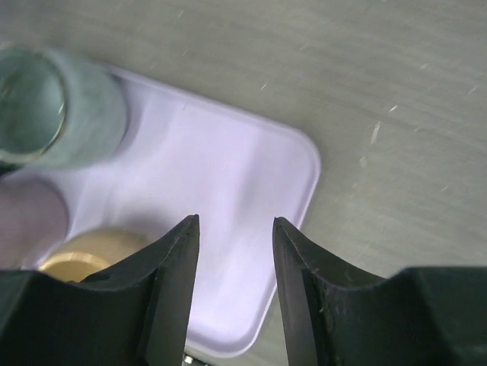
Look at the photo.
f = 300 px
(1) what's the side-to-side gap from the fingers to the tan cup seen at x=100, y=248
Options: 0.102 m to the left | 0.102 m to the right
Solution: 0.102 m to the left
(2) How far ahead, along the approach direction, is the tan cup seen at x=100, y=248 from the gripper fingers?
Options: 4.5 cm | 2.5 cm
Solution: 2.5 cm
